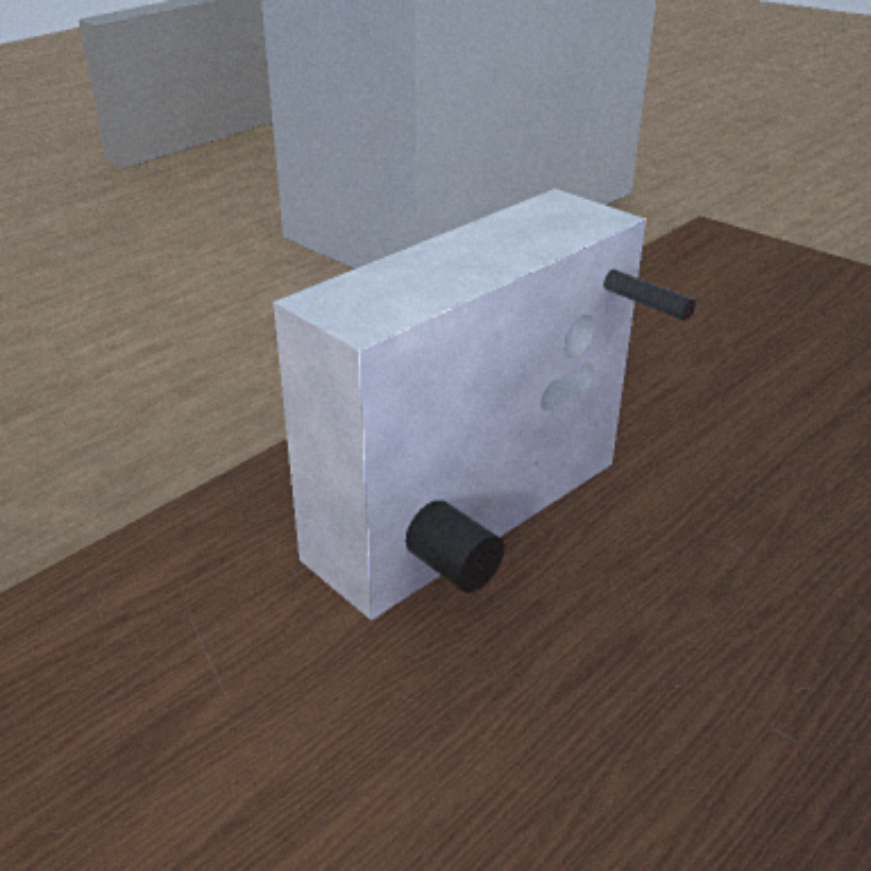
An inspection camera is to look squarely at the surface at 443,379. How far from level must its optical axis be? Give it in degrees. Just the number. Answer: 0
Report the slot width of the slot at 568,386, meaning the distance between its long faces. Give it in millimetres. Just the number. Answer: 20
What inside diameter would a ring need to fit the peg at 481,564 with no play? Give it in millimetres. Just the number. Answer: 36
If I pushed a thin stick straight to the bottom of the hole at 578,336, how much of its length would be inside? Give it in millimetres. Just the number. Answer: 14
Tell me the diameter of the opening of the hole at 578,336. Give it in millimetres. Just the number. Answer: 28
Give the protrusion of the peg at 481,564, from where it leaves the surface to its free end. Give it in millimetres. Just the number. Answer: 43
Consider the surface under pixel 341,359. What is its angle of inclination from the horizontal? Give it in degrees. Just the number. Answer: 90
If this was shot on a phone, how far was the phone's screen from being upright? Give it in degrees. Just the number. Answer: 35
